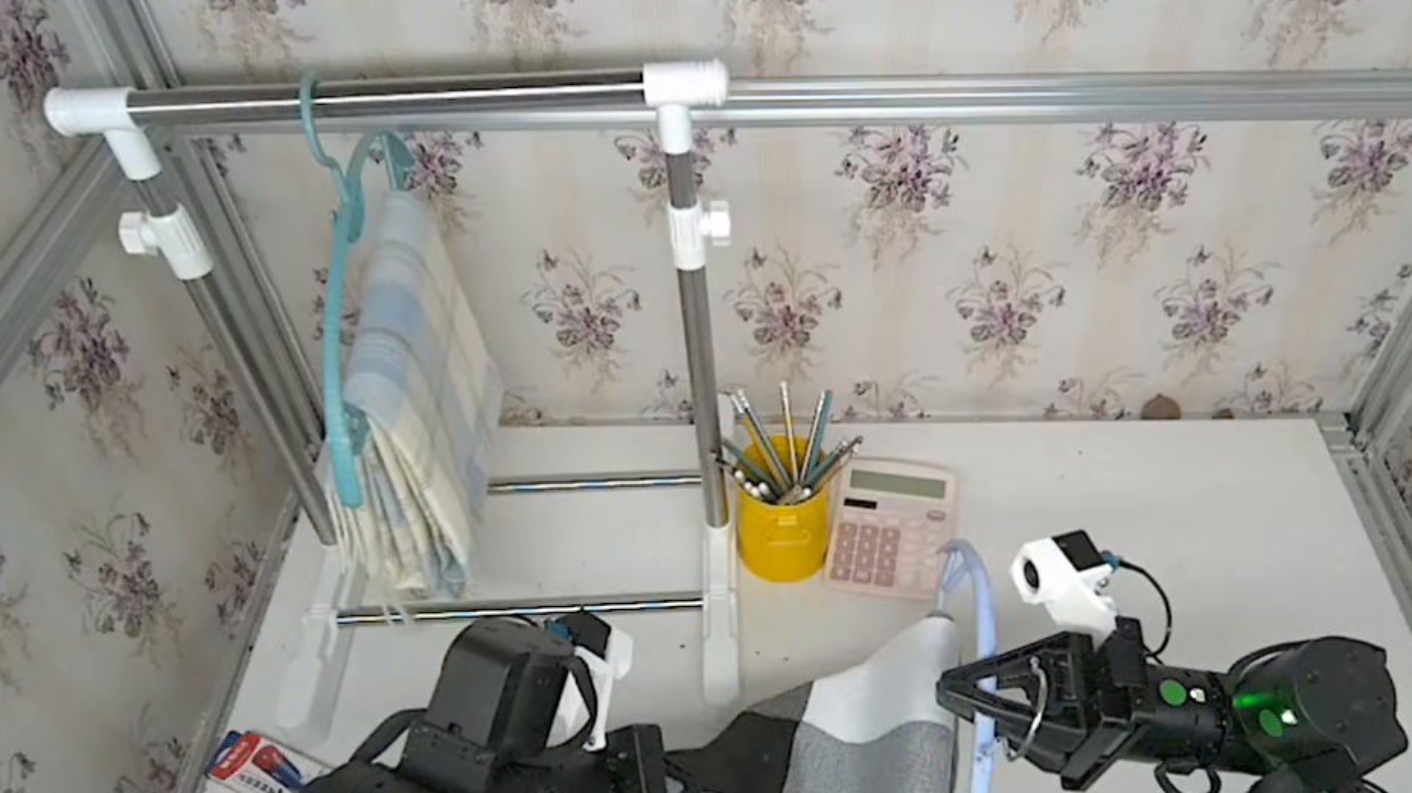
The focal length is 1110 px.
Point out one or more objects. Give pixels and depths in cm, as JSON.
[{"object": "blue cream plaid scarf", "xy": [425, 410], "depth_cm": 84.9}, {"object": "teal plastic hanger", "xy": [354, 425], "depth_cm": 77.5}, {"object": "bundle of pencils", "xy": [785, 461], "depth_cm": 106.9}]
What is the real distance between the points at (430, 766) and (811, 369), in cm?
75.5
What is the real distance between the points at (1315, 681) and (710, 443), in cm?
56.4
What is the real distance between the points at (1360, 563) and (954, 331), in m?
0.48
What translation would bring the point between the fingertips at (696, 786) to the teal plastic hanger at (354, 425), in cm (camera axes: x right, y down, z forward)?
-24.1, -24.5, 2.7
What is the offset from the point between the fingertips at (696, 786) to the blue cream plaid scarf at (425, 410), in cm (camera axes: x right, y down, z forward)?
-21.7, -26.3, 10.2
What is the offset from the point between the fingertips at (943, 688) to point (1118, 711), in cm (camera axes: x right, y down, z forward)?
8.7, 0.6, -3.9
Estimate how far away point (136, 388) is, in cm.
96.2
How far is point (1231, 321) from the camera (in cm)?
119.2
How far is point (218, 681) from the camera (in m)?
1.07
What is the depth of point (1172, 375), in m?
1.24
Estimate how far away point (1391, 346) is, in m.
1.20
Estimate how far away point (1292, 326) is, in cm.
119.9
